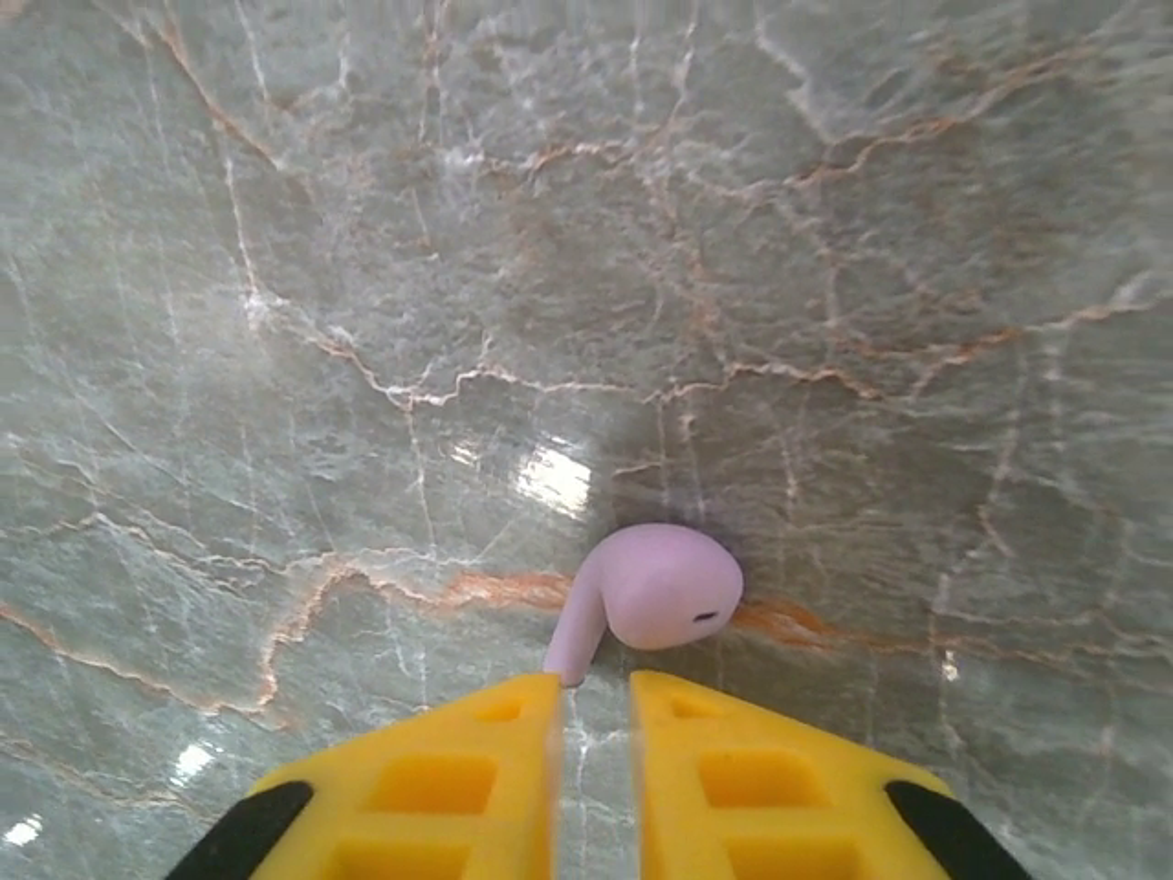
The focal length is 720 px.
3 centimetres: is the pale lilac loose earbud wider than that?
no

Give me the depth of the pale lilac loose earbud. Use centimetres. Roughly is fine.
The pale lilac loose earbud sits about 8 centimetres away.

